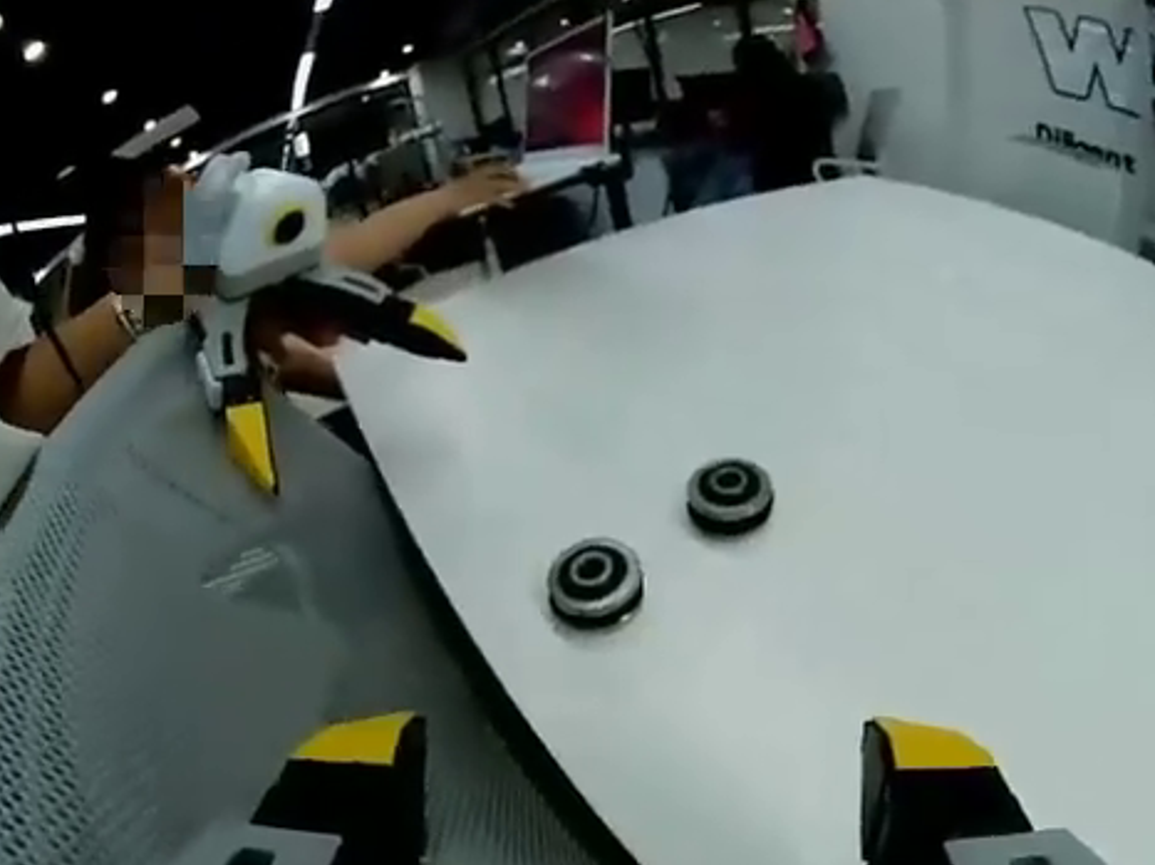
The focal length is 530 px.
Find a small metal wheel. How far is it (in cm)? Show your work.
Pixel: (596, 578)
Endpoints: (548, 583), (643, 583)
Apparent size = 643 - 548 = 95 px
Physical size ≈ 4.3 cm
Distance = focal length × physical size / apparent size = 530 × 4.3 / 95 = 24.0 cm
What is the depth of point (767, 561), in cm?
24.1
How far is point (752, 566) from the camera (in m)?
0.24
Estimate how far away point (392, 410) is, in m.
0.40
